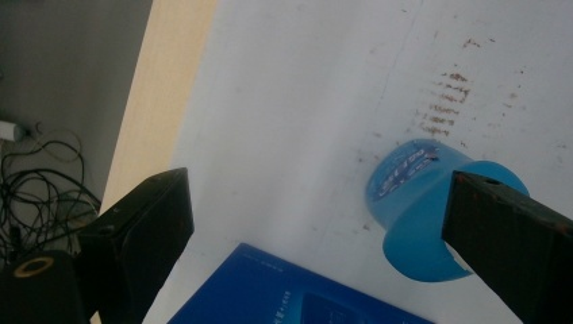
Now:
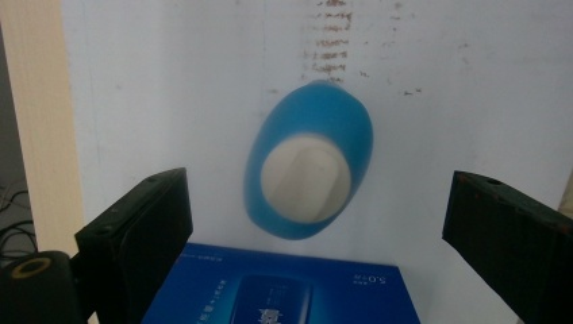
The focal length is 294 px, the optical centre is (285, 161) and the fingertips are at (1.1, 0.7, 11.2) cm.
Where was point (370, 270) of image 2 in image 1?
[415, 321]
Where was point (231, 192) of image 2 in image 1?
[308, 211]
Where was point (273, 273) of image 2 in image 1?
[328, 296]
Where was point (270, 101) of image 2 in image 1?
[372, 143]
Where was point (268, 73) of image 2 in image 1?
[377, 118]
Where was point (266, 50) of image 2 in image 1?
[383, 99]
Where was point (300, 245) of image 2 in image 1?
[353, 275]
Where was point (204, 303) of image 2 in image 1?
[275, 309]
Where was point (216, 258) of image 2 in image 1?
[277, 268]
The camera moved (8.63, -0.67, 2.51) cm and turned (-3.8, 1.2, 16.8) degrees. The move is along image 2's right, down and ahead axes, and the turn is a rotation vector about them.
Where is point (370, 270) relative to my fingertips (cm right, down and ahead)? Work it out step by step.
Same point in image 1: (415, 321)
Lens distortion: small
Without the rotation = (415, 321) rotated by (3.8, -1.2, -16.8) degrees = (440, 254)
Disparity in x = 440 - 370 = 70 px
Pixels from centre = 440 - 285 = 155 px
Depth = (focal length * move right - pixels from centre * move ahead) / disparity = (294 * 8.63 - 155 * 2.51) / 70 = (2537.22 - 389.05) / 70 = 2148.17 / 70 = 30.7 cm
Right of the camera ~ 9.0 cm
Down from the camera ~ 11.5 cm
Offset = (right, down, depth) - fingertips = (9.0, 11.5, 30.7) - (1.1, 0.7, 11.2) = (7.9, 10.8, 19.5) cm
Would closing now pinch that exact spot? no
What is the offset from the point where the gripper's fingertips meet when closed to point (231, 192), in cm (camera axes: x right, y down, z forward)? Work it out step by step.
Same point in image 1: (308, 211)
Lens distortion: small
Without the rotation = (308, 211) rotated by (3.8, -1.2, -16.8) degrees = (312, 184)
Disparity in x = 312 - 231 = 81 px
Pixels from centre = 312 - 285 = 27 px
Depth = (focal length * move right - pixels from centre * move ahead) / disparity = (294 * 8.63 - 27 * 2.51) / 81 = (2537.22 - 67.77) / 81 = 2469.45 / 81 = 30.5 cm
Right of the camera = (x - centre x) * depth / focal length = (231 - 285) * 30.5 / 294 = -5.6 cm
Down from the camera = (y - centre y) * depth / focal length = (192 - 161) * 30.5 / 294 = 3.2 cm
Offset = (right, down, depth) - fingertips = (-5.6, 3.2, 30.5) - (1.1, 0.7, 11.2) = (-6.7, 2.5, 19.3) cm
Would closing now pinch that exact spot? no
